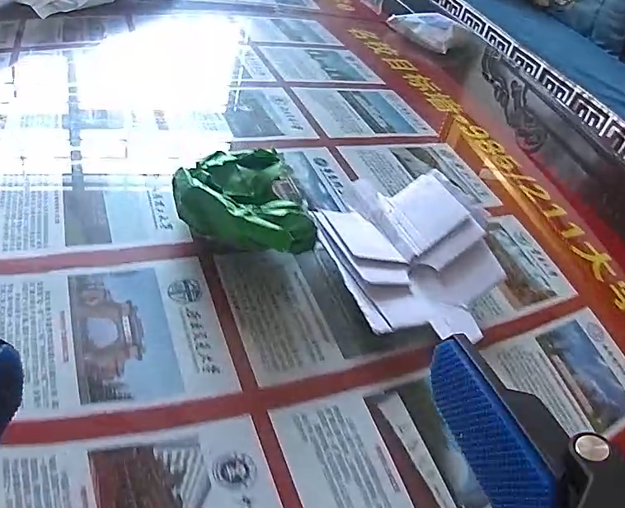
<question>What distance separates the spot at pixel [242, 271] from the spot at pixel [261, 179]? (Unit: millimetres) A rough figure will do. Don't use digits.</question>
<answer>Forty-five millimetres.</answer>
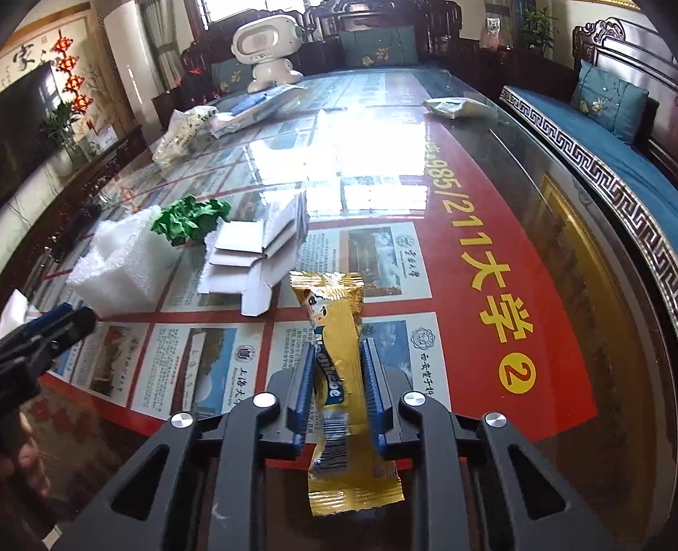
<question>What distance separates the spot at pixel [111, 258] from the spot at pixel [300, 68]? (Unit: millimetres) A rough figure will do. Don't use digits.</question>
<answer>One thousand seven hundred five millimetres.</answer>
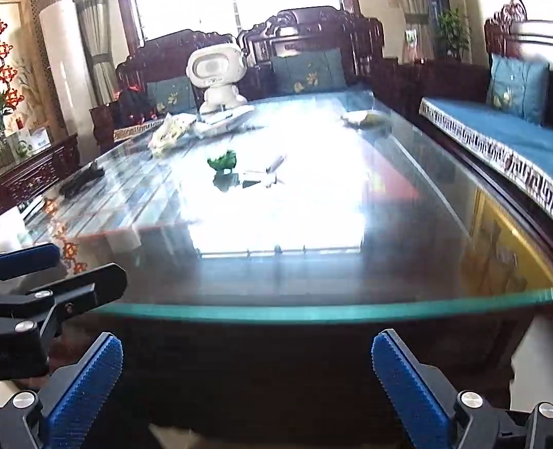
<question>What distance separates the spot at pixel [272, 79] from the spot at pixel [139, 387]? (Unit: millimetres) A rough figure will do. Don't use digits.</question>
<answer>Two thousand two hundred seventy-nine millimetres.</answer>
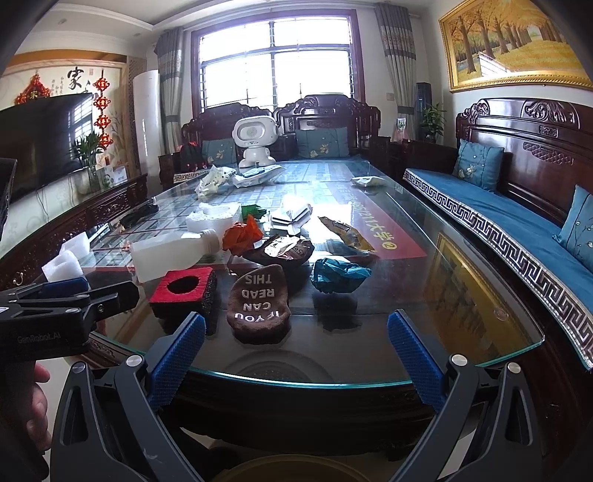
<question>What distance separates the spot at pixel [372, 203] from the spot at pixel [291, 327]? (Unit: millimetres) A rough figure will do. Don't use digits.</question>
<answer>Four hundred twenty-three millimetres.</answer>
